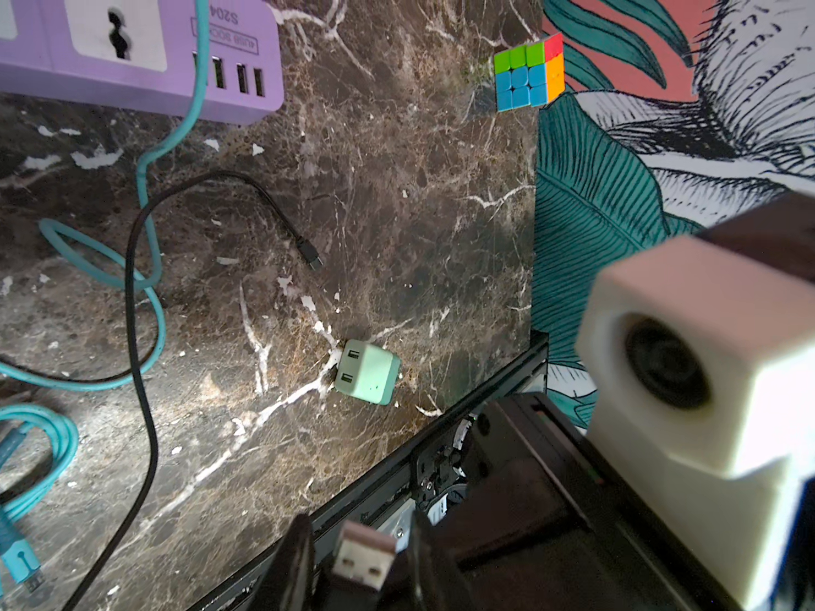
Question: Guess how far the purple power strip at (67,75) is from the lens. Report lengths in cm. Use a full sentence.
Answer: Along the camera's viewing axis, the purple power strip at (67,75) is 13.6 cm out.

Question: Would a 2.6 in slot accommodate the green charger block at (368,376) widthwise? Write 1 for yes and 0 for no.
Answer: 1

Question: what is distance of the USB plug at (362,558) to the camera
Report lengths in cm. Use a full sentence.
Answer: The distance from the camera to the USB plug at (362,558) is 8.4 cm.

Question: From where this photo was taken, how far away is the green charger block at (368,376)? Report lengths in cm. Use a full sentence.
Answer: The estimated depth of the green charger block at (368,376) from the camera is 28.5 cm.

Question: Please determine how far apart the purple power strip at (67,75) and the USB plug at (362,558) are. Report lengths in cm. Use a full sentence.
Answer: The segment joining the purple power strip at (67,75) and the USB plug at (362,558) has a length of 18.1 cm.

